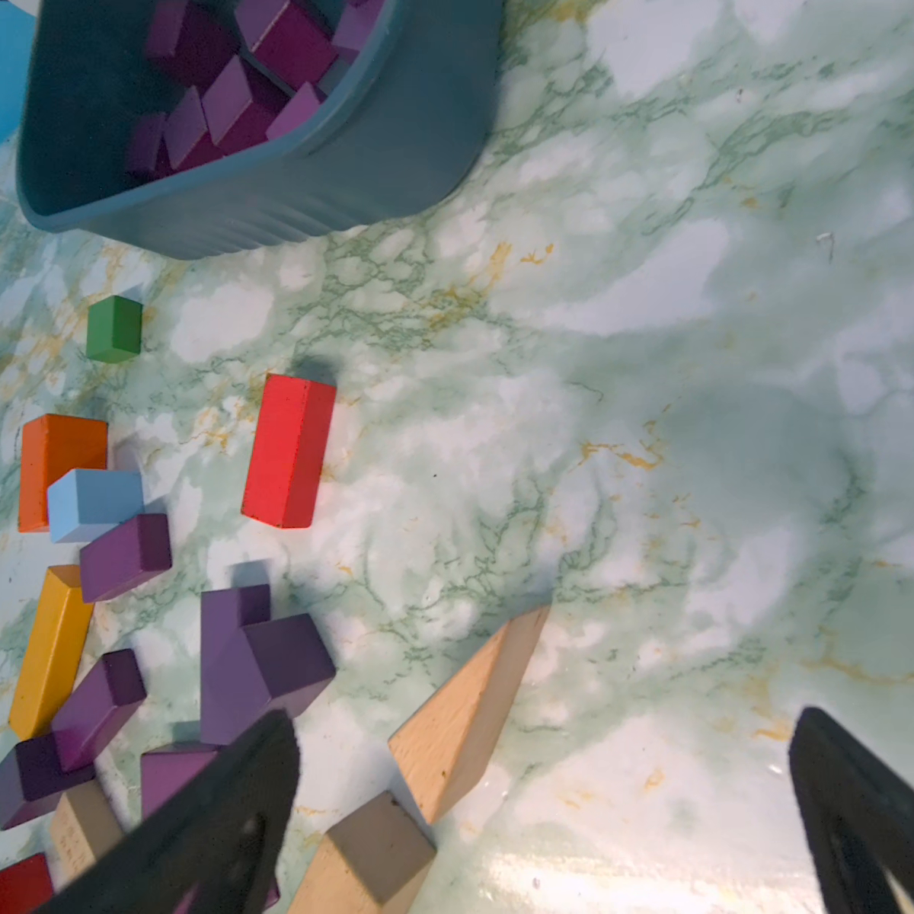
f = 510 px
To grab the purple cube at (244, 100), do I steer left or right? Left.
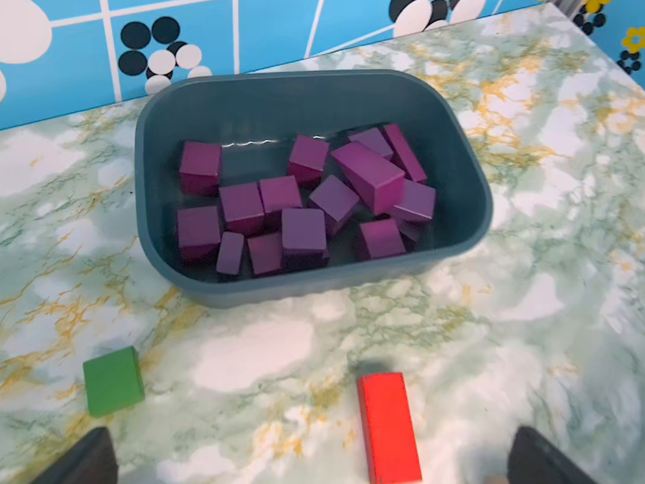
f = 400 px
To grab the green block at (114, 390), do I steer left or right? Left.
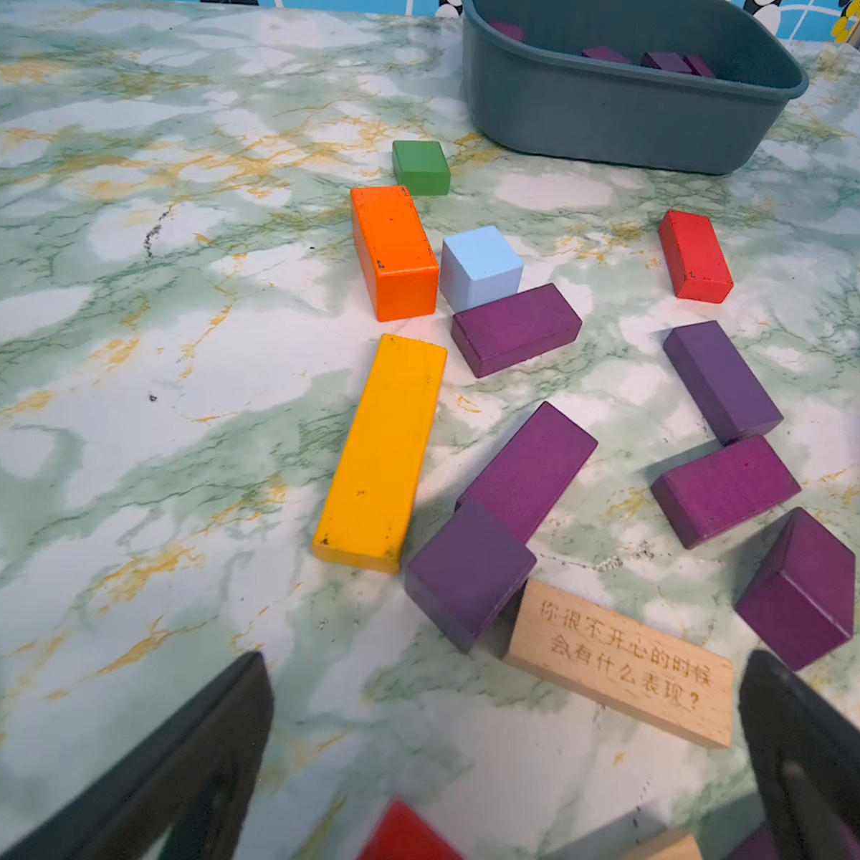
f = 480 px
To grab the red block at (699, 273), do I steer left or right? Right.
